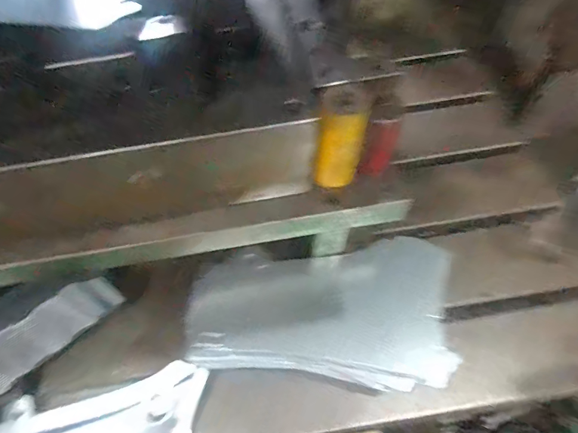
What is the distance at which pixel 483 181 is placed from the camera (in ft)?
2.403

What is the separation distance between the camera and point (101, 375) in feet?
1.725

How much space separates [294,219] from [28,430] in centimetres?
44.9

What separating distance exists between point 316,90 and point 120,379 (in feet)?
1.520

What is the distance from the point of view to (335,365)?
515 millimetres

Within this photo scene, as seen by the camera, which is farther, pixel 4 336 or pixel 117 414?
pixel 117 414

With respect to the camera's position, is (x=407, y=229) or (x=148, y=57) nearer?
(x=148, y=57)

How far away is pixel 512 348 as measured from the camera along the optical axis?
1.899 feet

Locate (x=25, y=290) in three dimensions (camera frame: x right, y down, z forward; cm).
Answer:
(-34.5, 9.6, 47.5)

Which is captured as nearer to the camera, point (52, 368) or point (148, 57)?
point (148, 57)

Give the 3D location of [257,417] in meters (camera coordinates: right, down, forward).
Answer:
(-0.046, 0.288, 0.538)

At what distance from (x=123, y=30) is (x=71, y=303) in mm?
331

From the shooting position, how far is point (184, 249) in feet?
1.549

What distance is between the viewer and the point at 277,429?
1.768 ft

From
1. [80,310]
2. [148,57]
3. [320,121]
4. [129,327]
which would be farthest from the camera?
[129,327]

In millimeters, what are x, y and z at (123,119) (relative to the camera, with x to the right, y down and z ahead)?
(-174, -101, 399)

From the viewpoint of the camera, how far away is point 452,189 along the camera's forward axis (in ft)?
2.408

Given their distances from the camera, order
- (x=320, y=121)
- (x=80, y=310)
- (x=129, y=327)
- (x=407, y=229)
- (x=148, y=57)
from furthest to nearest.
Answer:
(x=407, y=229), (x=129, y=327), (x=80, y=310), (x=320, y=121), (x=148, y=57)

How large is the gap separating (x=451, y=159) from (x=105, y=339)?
26.16 inches

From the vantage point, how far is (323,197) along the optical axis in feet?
1.612

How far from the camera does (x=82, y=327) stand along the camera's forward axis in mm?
495

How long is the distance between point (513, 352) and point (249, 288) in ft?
1.276

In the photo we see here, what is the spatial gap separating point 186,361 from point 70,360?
0.177 metres
